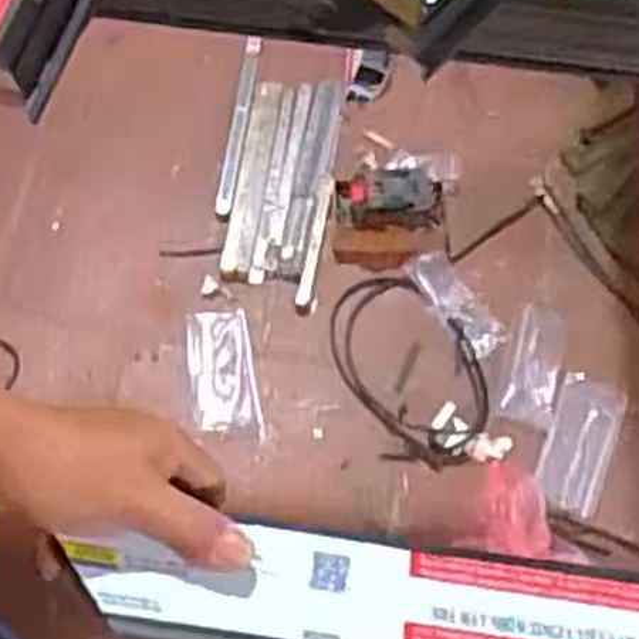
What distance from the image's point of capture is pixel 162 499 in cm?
53.7

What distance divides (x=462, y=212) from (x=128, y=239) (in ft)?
1.75

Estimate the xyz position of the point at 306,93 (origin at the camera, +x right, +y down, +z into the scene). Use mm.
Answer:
(-22, -356, 1699)

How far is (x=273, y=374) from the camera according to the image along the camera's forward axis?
1.53 metres

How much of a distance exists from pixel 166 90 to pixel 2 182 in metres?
0.29

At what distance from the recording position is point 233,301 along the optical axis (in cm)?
156.0

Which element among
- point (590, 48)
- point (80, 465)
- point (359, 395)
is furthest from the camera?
point (359, 395)

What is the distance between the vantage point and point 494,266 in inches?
63.32

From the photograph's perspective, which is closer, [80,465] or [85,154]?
[80,465]

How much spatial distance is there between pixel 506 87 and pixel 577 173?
17.6 centimetres

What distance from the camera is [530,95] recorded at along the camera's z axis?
1.68m

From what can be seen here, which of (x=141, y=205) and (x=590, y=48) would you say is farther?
(x=141, y=205)

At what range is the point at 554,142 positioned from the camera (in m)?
1.70

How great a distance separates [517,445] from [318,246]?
1.312 ft

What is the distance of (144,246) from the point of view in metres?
1.58

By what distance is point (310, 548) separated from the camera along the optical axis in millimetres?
549

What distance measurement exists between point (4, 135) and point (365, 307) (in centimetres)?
67.1

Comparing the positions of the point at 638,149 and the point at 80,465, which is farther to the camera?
the point at 638,149

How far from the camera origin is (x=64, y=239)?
1.58m

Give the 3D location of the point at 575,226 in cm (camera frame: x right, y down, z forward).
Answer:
(40.2, -14.6, 170.5)

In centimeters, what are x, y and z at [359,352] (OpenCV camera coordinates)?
(5.7, 4.5, 154.7)

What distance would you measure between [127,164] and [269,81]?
0.27m

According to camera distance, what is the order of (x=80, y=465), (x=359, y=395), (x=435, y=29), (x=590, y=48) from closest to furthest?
1. (x=80, y=465)
2. (x=435, y=29)
3. (x=590, y=48)
4. (x=359, y=395)
